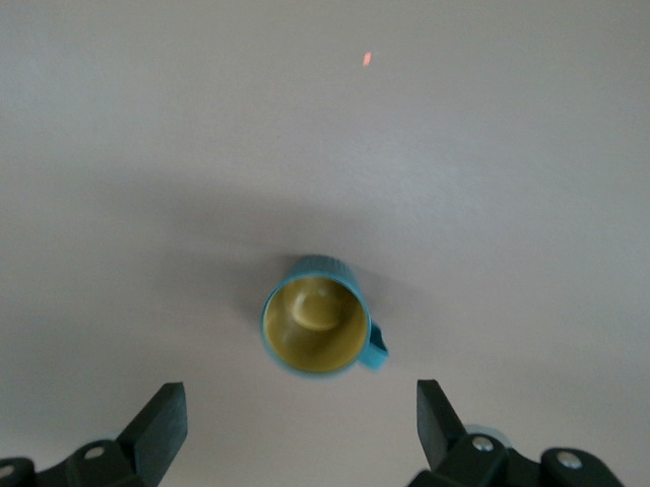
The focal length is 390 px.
distance from camera to the cup at (317, 327)? Answer: 37.0 cm.
What is the depth value of pixel (106, 159)? Answer: 36.2 cm.
farther from camera: pixel (450, 461) or pixel (43, 210)? Answer: Pixel (43, 210).
Report the depth value at pixel (465, 316). Answer: 37.1 cm.
please estimate depth for pixel (176, 293) Answer: 37.6 cm.
depth of pixel (207, 120) Answer: 35.5 cm.
